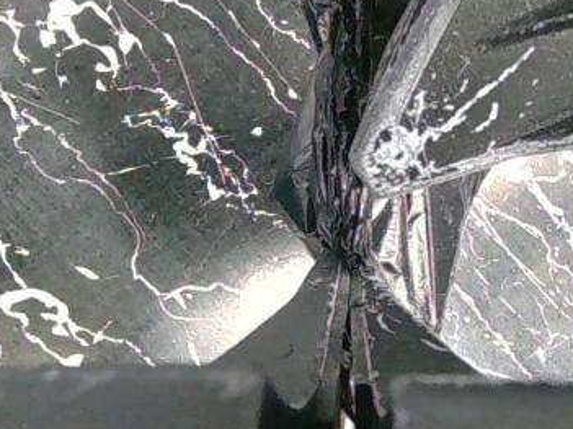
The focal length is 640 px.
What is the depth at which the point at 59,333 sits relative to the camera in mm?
294

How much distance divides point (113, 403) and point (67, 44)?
0.29 m

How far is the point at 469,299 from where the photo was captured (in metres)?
0.34

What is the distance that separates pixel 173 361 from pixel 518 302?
0.619 feet

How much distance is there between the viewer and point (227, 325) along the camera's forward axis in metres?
0.31

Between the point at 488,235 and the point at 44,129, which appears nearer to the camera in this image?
the point at 44,129

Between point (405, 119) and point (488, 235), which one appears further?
point (488, 235)

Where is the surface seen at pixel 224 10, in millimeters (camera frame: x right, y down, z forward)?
(-31, -102, 318)

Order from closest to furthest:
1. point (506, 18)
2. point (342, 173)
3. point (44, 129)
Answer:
point (506, 18), point (342, 173), point (44, 129)

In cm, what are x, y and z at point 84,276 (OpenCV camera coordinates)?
(-9.0, 2.7, 29.7)

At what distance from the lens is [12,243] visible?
11.44 inches

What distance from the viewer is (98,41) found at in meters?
0.30

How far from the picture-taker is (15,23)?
295 millimetres

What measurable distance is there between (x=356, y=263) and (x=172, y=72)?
8.35 inches

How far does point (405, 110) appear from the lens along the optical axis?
0.10 m

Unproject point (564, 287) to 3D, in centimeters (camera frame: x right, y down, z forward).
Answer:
(16.2, 4.3, 35.9)

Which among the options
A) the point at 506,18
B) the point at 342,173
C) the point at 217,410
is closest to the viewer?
the point at 217,410

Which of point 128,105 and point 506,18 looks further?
point 128,105

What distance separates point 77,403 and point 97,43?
293 millimetres

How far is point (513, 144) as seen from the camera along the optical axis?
0.11 m

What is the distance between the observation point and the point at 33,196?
293mm

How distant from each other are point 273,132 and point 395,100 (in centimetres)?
22.3

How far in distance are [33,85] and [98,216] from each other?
65 mm
